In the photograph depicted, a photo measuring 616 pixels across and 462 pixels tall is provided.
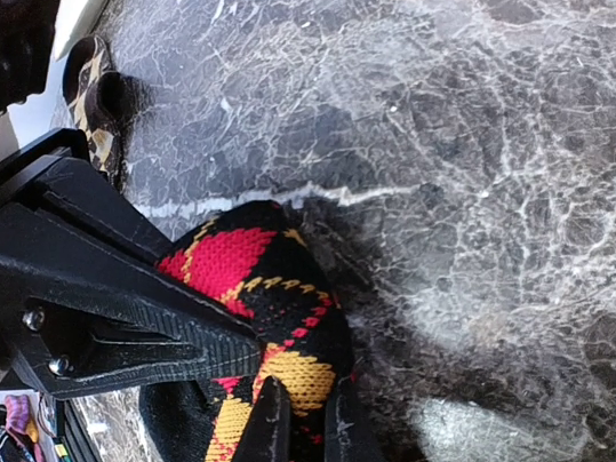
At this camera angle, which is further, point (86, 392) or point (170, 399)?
point (170, 399)

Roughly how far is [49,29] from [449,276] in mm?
113

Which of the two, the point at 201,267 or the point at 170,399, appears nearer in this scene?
the point at 201,267

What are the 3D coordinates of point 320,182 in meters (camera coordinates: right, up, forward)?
(0.004, 0.014, 0.111)

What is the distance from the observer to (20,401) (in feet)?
1.495

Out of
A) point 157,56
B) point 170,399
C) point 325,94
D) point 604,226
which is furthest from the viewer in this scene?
point 157,56

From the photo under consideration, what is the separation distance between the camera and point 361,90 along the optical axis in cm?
10.3

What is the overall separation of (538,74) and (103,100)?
0.841 feet

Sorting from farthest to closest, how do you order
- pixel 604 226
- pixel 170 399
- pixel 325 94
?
1. pixel 170 399
2. pixel 325 94
3. pixel 604 226

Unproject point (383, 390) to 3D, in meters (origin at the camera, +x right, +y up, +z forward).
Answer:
(0.019, -0.040, 0.092)

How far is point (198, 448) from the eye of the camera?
0.440ft

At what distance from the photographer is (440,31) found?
8.7cm

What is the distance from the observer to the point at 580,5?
0.063 meters

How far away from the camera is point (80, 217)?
3.65 inches

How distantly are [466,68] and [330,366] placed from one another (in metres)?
0.075

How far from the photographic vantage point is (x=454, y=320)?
8.1 cm

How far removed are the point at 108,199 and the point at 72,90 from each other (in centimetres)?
30.9

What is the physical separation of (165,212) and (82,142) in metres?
0.053

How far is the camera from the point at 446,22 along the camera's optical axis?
0.086 metres

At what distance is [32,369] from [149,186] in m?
0.114

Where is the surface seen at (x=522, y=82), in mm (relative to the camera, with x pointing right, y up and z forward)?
(47, 32, 73)

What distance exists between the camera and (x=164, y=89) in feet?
0.621
